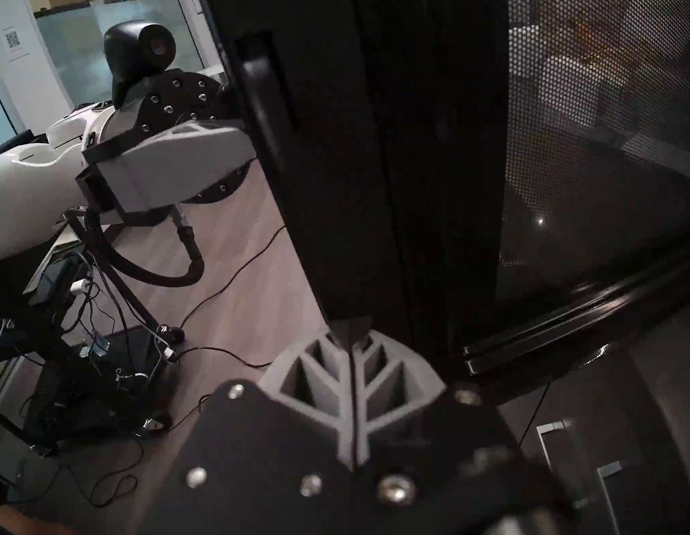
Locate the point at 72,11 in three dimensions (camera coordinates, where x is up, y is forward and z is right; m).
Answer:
(2.169, 2.111, -2.398)

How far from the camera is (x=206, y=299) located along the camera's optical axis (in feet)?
5.590

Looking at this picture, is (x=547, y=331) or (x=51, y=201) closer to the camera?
(x=547, y=331)

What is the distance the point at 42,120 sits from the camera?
6.608ft

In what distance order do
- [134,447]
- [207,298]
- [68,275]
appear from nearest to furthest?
[68,275], [134,447], [207,298]

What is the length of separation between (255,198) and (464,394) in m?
2.493

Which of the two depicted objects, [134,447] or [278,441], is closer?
[278,441]

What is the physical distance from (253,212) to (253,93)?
2290 millimetres

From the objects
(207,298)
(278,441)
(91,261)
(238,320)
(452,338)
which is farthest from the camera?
(207,298)

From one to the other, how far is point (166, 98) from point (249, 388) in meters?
0.170

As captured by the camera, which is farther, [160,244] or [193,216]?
[193,216]

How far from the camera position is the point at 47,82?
1.928 m

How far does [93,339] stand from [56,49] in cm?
249.1

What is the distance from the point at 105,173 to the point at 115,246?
2.844 m

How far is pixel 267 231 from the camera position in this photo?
6.682ft

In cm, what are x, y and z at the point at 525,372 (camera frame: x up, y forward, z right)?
(-6.1, 18.0, 10.2)

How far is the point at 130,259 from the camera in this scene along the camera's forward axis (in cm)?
222.8

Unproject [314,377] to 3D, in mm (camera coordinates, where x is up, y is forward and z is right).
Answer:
(-30, 91, -8)

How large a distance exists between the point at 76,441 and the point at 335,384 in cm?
173.9

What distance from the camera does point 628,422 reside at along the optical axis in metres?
0.214

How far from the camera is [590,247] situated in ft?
0.484

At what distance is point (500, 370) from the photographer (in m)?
0.174

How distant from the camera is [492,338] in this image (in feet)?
0.555
